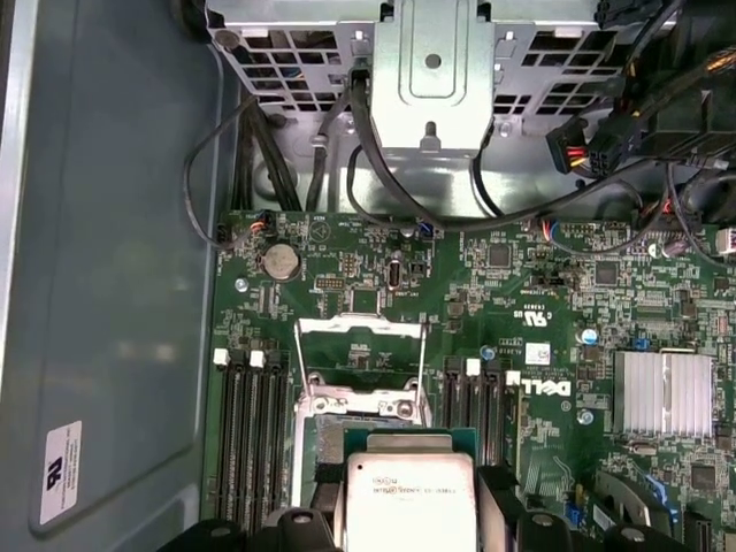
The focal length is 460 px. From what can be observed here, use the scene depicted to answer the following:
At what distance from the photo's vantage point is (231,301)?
26.4 centimetres

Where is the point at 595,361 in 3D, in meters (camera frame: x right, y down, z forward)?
(0.124, 0.043, 0.246)

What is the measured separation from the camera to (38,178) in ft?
0.420

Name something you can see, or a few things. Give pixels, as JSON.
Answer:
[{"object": "thin silver-grey frame-shaped cpu cover", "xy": [362, 328]}]

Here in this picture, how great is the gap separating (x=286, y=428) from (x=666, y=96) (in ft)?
0.779

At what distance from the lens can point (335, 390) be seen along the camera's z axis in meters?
0.249

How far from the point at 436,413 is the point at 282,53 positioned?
0.200 meters

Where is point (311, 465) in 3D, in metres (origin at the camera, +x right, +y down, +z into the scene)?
(-0.032, 0.102, 0.253)

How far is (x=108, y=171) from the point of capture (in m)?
0.167

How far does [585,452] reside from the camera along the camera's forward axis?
244 mm

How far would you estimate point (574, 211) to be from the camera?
0.859ft

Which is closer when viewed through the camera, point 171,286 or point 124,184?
point 124,184

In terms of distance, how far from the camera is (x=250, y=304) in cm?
26.4

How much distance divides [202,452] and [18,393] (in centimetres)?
14.6

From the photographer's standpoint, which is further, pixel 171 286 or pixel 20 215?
pixel 171 286

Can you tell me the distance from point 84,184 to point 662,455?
296mm

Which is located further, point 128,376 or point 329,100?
point 329,100

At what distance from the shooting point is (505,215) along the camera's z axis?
24.9 centimetres
